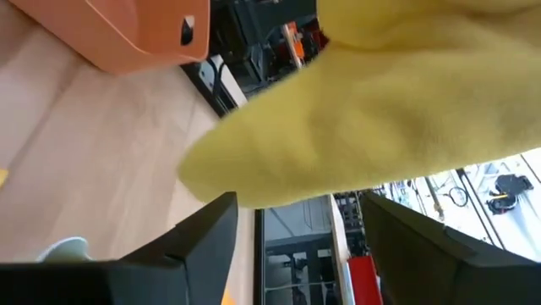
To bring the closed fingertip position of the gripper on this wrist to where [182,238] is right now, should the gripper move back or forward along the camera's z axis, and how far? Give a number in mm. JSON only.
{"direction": "back", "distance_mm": 43}

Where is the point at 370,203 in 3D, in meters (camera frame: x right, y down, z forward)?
(0.034, 0.017, 0.094)

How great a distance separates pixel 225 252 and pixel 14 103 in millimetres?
261

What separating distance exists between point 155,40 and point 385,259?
15.91 inches

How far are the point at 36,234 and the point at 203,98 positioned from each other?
374 millimetres

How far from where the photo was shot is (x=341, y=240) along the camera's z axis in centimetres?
209.8

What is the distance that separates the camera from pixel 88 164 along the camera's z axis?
0.283 meters

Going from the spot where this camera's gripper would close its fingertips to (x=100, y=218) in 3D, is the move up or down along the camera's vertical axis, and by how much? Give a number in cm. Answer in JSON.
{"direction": "down", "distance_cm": 4.9}

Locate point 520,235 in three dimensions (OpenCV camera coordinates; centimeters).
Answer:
(305.2, 100.2, 333.0)

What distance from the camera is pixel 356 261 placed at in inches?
80.47

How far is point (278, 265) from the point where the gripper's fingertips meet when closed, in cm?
288.4

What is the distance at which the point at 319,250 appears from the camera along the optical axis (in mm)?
2599

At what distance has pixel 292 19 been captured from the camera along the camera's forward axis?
18.32 inches

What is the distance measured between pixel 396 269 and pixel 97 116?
0.335 m

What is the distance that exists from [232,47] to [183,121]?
15.4 centimetres

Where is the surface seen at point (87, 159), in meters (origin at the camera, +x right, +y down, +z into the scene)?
(-0.193, 0.006, 0.283)

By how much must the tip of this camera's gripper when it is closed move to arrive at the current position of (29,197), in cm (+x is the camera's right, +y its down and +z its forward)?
(-21.4, 1.9, 11.7)

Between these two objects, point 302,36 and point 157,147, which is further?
point 302,36

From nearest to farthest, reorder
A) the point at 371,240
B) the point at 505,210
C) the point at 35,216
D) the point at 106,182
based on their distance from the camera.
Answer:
the point at 371,240 < the point at 35,216 < the point at 106,182 < the point at 505,210

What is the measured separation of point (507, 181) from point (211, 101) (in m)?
4.504

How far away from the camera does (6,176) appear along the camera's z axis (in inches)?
8.46

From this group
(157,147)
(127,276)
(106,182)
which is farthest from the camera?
(157,147)

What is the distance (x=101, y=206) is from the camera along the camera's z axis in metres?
0.287

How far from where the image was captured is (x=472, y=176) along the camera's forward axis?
402.3 cm

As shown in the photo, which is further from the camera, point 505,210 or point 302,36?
point 505,210

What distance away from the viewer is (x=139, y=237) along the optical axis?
0.329 meters

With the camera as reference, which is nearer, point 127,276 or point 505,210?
point 127,276
